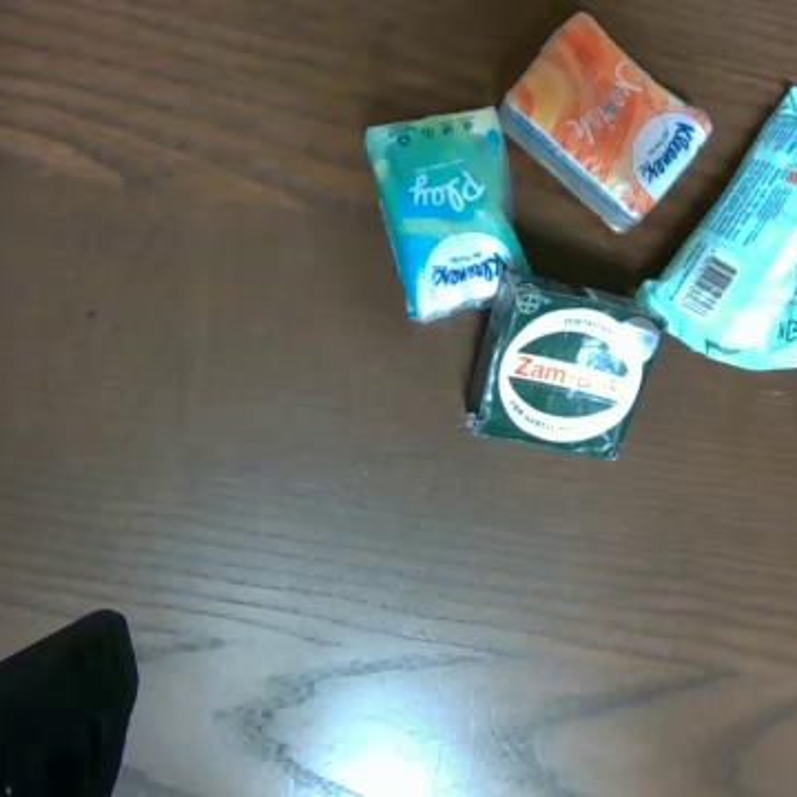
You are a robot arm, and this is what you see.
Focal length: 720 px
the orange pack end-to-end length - 7.3 cm
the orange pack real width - 5.1 cm
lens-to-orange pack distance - 28.3 cm
